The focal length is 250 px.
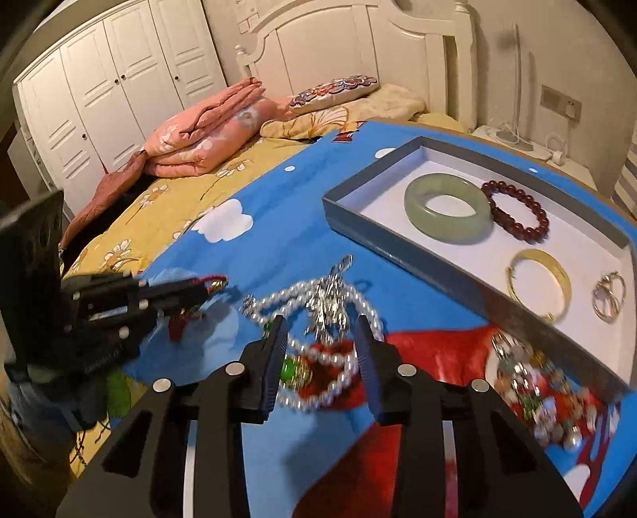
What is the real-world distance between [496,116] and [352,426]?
1.087m

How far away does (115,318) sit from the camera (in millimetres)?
107

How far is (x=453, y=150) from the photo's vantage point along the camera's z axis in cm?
23.1

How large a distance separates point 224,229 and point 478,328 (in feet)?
0.801

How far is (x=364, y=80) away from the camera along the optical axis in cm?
74.4

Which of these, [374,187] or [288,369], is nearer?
[288,369]

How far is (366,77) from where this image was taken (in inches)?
30.06

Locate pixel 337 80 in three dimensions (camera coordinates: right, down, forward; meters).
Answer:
(0.076, -0.805, 0.861)

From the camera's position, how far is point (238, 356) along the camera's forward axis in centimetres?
15.0

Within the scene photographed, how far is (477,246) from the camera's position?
0.166 meters

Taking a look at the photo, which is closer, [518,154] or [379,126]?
[518,154]

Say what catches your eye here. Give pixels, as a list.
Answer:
- pearl necklace (318, 358)

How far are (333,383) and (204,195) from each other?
77.2 cm

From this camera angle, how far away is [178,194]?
0.793m

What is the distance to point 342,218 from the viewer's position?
188 millimetres

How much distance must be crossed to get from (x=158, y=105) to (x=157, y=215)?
143.4 centimetres

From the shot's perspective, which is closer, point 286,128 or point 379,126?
point 379,126

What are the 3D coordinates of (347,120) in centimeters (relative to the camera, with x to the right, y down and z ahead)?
(8.8, -45.8, 68.8)
